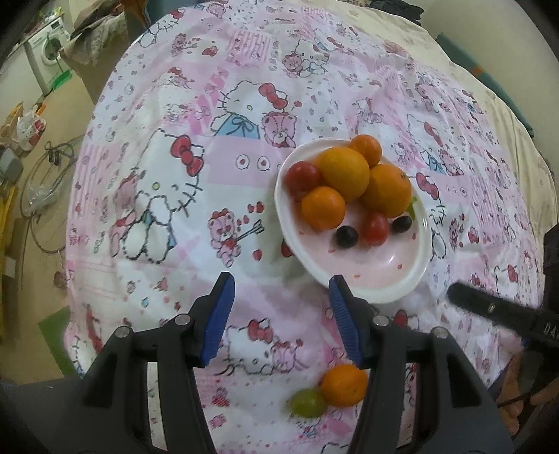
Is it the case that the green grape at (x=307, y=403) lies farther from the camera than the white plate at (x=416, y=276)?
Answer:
No
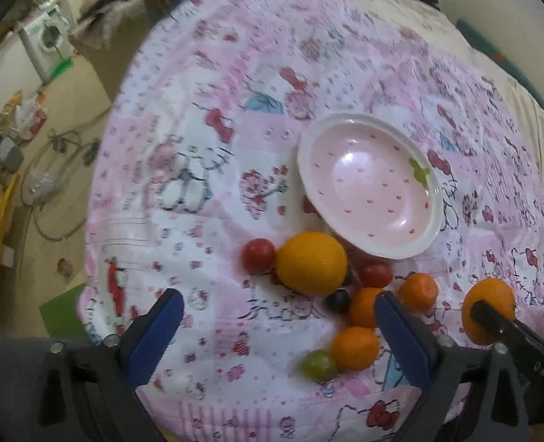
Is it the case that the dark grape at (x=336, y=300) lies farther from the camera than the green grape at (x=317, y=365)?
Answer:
Yes
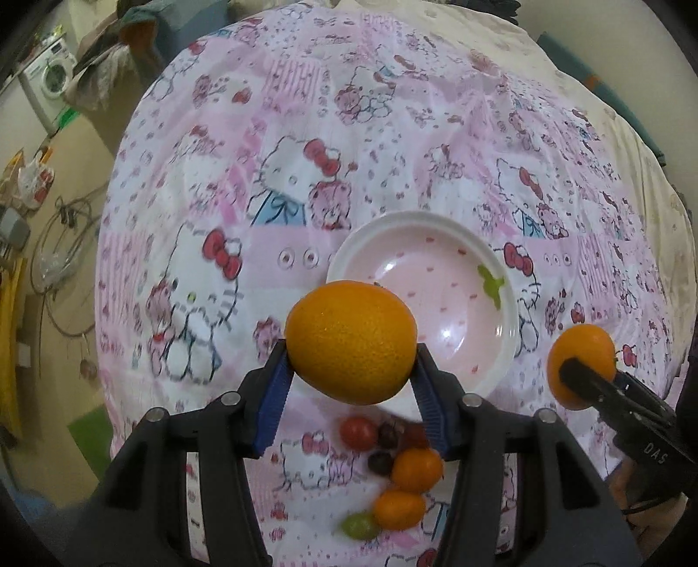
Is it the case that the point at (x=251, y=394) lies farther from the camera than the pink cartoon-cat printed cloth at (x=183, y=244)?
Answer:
No
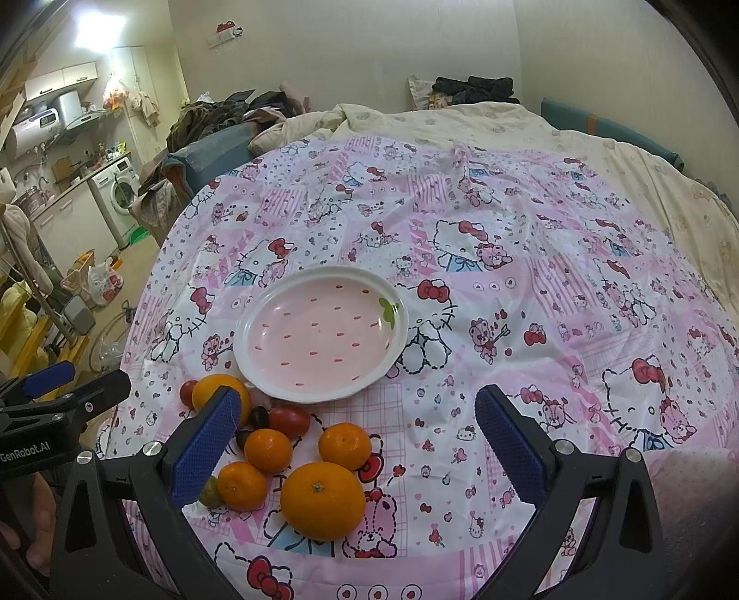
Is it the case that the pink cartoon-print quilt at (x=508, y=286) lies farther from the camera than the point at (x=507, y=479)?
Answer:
Yes
